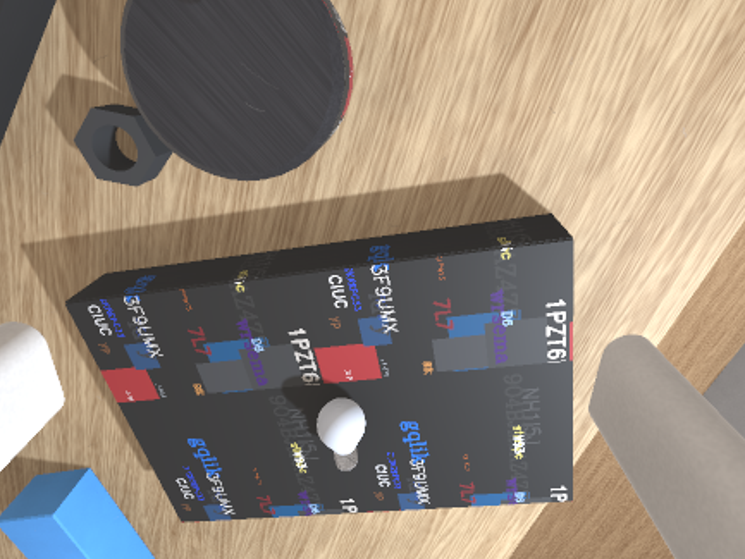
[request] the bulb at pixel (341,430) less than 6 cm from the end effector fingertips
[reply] no
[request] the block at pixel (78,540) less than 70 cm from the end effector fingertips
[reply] yes
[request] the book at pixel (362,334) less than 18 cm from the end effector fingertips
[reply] yes
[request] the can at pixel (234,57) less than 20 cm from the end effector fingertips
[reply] yes
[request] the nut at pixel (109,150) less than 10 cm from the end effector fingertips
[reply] no
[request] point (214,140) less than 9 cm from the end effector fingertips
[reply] no
